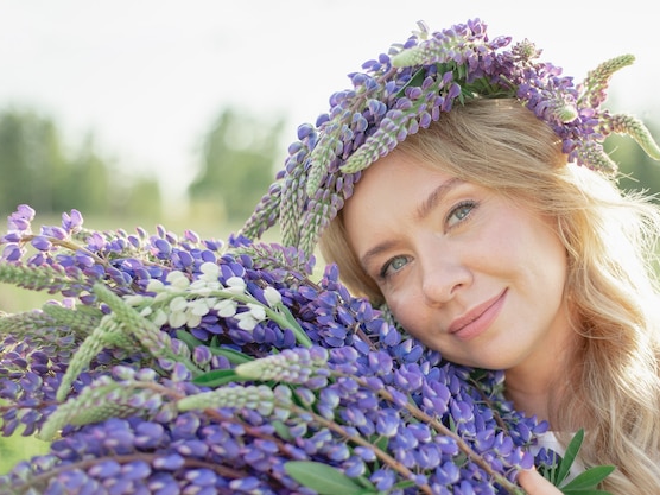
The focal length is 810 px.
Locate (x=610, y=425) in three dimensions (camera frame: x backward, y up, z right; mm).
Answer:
(-2250, -499, 787)

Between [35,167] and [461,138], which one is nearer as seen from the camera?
[461,138]

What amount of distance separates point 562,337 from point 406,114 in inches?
35.3

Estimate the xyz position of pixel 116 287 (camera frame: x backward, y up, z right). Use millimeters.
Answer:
(-1814, -91, -479)

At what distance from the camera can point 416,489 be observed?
1.56 meters

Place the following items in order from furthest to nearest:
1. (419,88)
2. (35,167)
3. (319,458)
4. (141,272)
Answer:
(35,167) > (419,88) > (141,272) > (319,458)

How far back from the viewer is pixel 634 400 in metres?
2.28

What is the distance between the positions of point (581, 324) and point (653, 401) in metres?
0.34

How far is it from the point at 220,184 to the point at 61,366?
35894 mm

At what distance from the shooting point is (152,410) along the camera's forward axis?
137 centimetres

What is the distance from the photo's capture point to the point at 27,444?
265 cm

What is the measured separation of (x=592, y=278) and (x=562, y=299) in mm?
115

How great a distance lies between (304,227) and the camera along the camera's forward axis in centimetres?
227

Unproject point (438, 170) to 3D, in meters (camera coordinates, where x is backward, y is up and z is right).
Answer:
(-2.27, 0.22, 0.31)

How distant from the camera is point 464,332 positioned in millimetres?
2227

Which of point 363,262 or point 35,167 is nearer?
point 363,262

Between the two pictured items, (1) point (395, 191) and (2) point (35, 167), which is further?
(2) point (35, 167)

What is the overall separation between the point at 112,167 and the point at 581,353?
3670cm

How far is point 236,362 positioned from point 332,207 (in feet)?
2.44

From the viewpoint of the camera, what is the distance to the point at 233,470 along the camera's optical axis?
1.43 metres

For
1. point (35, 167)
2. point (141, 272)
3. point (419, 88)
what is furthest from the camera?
point (35, 167)

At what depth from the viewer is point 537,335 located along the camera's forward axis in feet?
7.54

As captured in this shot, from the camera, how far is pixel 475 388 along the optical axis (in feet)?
7.50
